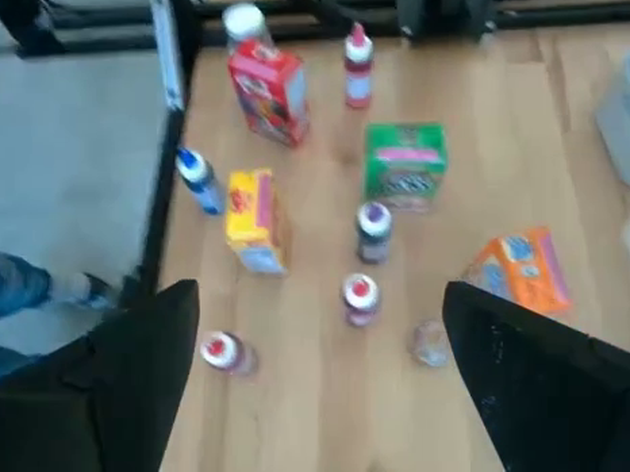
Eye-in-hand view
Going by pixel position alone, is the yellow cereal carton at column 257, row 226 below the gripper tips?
No
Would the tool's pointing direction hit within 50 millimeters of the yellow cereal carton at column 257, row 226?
No
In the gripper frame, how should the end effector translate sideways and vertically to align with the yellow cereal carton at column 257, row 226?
35 millimeters left, 82 millimeters down
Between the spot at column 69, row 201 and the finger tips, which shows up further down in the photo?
The finger tips
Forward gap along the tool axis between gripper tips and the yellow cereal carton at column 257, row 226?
268 millimeters
